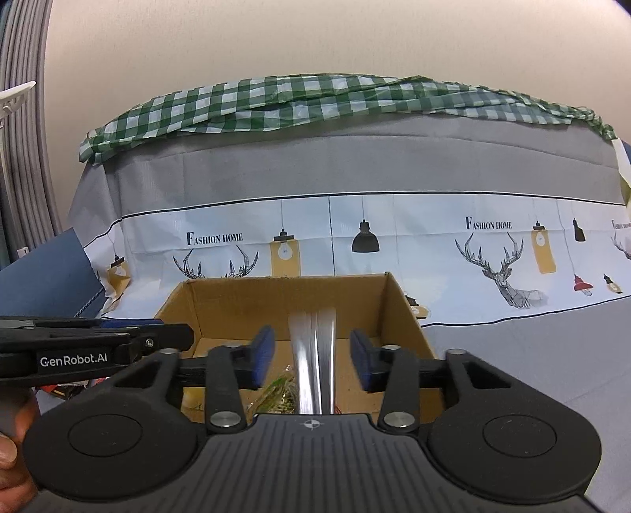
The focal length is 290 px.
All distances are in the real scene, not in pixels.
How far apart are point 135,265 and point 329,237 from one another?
45.7cm

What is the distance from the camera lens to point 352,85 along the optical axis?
0.558 m

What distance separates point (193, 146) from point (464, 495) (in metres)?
0.681

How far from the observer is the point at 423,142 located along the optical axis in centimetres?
57.3

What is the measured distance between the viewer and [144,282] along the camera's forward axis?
1.986 feet

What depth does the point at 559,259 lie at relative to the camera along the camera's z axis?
1.770 feet

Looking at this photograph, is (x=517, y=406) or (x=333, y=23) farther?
(x=333, y=23)

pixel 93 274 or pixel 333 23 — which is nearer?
pixel 93 274

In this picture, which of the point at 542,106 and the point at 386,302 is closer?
the point at 386,302

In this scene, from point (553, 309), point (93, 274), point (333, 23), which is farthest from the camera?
point (333, 23)

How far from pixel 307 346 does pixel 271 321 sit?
0.892 ft

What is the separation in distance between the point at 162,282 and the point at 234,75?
56.0cm

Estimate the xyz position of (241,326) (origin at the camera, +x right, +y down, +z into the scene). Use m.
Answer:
(-0.101, 0.087, 0.403)

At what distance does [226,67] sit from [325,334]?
2.591ft

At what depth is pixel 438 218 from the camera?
0.590m

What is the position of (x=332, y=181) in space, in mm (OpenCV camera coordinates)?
(41, -173, 592)

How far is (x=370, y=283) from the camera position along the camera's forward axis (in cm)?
37.1

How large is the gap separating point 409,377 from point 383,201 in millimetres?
558

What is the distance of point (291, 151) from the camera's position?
58.0cm

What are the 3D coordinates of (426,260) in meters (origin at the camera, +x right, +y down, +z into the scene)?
(0.237, -0.011, 0.584)

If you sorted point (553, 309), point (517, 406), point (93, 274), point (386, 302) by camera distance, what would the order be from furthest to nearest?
1. point (93, 274)
2. point (553, 309)
3. point (386, 302)
4. point (517, 406)

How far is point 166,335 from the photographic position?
0.173m

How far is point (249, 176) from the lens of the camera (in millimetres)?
591
